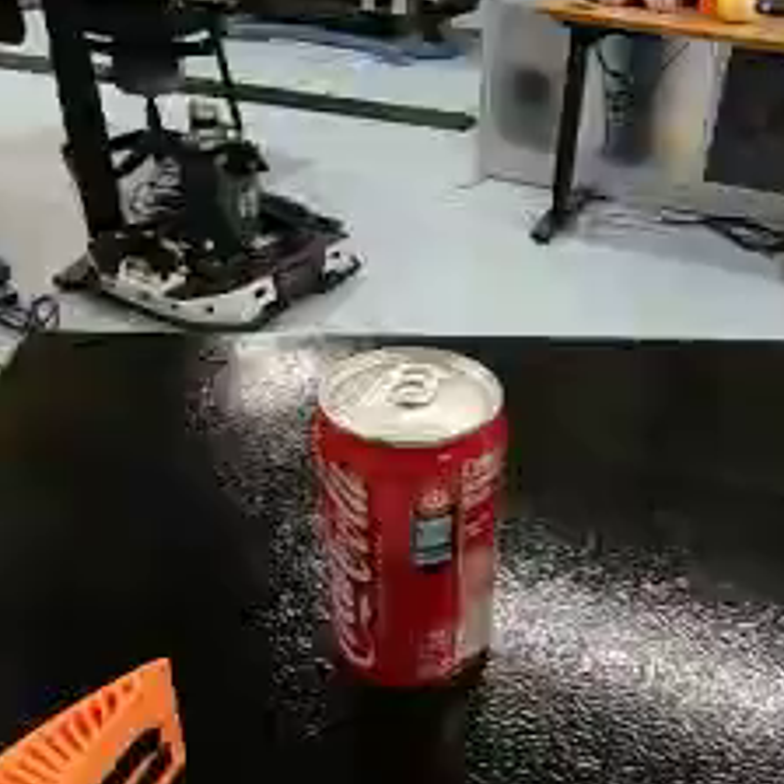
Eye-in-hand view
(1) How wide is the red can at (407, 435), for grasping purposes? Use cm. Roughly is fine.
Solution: 5 cm or so.
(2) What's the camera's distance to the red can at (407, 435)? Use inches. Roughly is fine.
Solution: Roughly 9 in.
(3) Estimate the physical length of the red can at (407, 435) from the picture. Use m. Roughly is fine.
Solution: It's about 0.11 m long.
